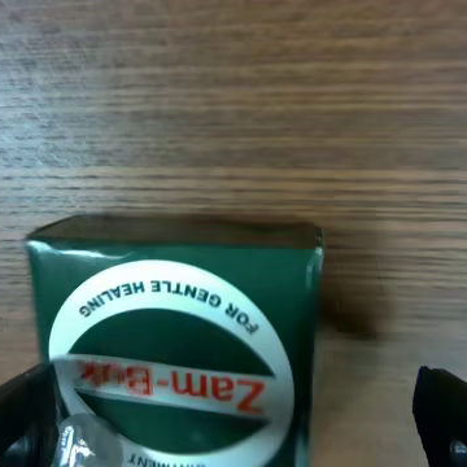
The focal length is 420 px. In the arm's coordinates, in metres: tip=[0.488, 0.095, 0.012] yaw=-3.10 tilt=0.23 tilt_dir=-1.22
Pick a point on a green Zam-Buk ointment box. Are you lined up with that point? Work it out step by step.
Green Zam-Buk ointment box: pixel (178, 297)
Spot straight below the gripper: (246, 386)
Error right in the image ≈ -0.014 m
Error up in the image ≈ 0.023 m
Image right, in the arm's axes = (cos(yaw), sin(yaw)) = (cos(-3.10), sin(-3.10)) = (-0.999, -0.042)
Image up, in the arm's axes = (-sin(yaw), cos(yaw)) = (0.042, -0.999)
Move = error right × image right + error up × image up = -0.014 × (-0.999, -0.042) + 0.023 × (0.042, -0.999) = (0.015, -0.022) m
New position = tip + move = (0.488, 0.095) + (0.015, -0.022) = (0.503, 0.073) m
Length of the move = √(0.015² + (-0.022)²) = 0.027 m
Lined up (within 0.02 m)? 0.027 ≥ 0.02, so no
